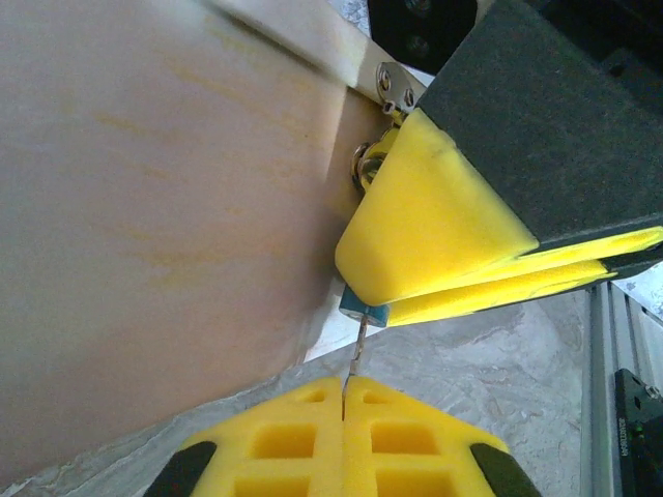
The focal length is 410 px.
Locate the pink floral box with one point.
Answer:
(155, 207)

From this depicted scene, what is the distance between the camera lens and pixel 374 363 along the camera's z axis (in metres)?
0.286

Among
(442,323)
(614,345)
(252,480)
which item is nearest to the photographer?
(252,480)

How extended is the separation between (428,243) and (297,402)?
1.59 inches

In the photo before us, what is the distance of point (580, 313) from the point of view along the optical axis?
0.487 meters

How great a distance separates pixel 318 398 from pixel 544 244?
0.169 feet

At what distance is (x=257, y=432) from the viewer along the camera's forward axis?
2.75 inches

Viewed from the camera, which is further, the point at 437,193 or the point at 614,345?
the point at 614,345

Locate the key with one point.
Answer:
(355, 357)

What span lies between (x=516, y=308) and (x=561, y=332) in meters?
0.062

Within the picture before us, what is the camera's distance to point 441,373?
0.309 meters

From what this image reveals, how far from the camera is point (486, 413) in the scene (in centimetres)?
30.1

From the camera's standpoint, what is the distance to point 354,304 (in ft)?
0.336

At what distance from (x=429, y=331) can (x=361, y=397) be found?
0.879 feet

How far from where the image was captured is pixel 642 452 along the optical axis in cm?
33.1

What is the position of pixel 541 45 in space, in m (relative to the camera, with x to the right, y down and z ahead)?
(0.035, -0.035, 0.069)

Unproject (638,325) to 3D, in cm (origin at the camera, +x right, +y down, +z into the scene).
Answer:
(40.0, 10.1, 53.3)

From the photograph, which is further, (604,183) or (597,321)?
(597,321)

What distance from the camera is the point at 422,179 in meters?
0.082

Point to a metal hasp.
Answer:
(392, 88)
